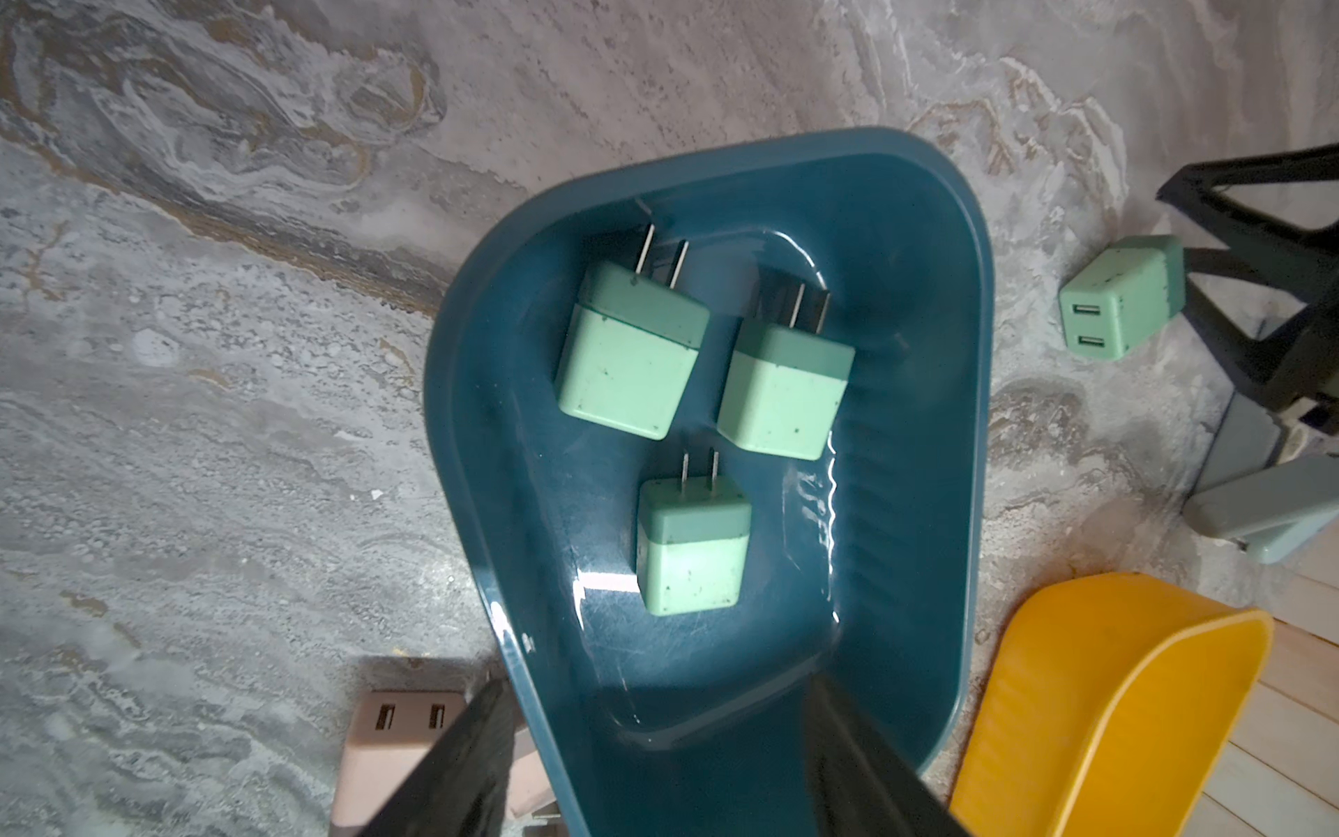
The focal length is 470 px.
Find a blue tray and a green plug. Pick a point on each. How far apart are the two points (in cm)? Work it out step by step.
Blue tray: pixel (662, 704), depth ≈ 21.7 cm
Green plug: pixel (694, 515), depth ≈ 17.4 cm
Gap across the image ≈ 9.0 cm
Depth gap = 21.7 - 17.4 = 4.3 cm
Distance = √(gap across the image² + depth gap²) = √(9.0² + 4.3²) = 10.0 cm
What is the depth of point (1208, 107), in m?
0.236
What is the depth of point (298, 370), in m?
0.148
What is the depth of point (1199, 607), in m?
0.268
